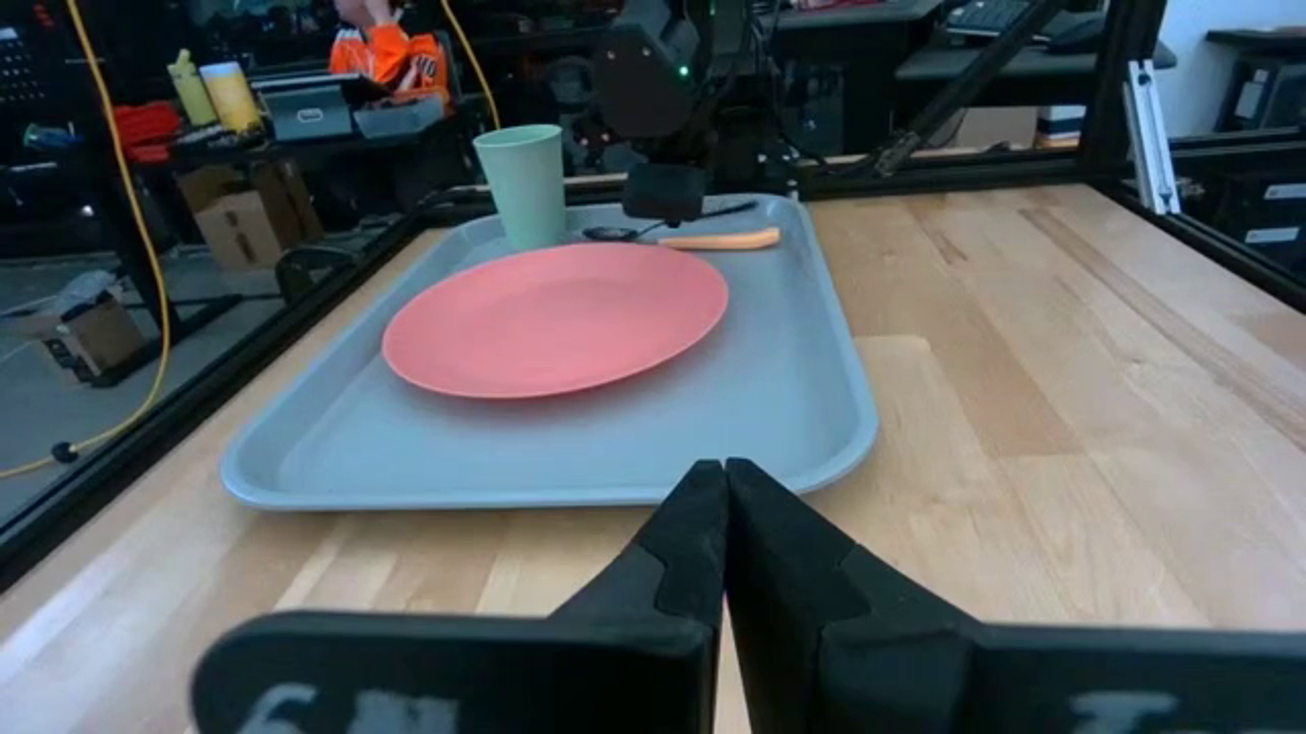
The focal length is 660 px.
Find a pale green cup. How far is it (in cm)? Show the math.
Position in the image: (519, 151)
Edge pixels: (492, 193), (563, 181)
Size in pixels = sqrt((563 - 492)^2 + (193 - 181)^2) = 72 px
Actual size ≈ 6.6 cm
Distance from the camera = focal length * actual size / size in pixels = 660 * 6.6 / 72 = 60.5 cm
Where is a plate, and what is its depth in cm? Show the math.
Position in the image: (556, 319)
Edge pixels: (385, 351), (728, 289)
Size in pixels = sqrt((728 - 385)^2 + (351 - 289)^2) = 349 px
Actual size ≈ 23.9 cm
Distance from the camera = focal length * actual size / size in pixels = 660 * 23.9 / 349 = 45.2 cm
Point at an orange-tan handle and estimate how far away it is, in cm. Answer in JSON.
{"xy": [764, 237], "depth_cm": 58.5}
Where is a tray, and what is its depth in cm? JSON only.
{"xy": [360, 445], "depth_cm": 38.9}
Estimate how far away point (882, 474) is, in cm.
32.7
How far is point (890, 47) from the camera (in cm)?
103.2
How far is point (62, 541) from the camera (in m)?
0.35
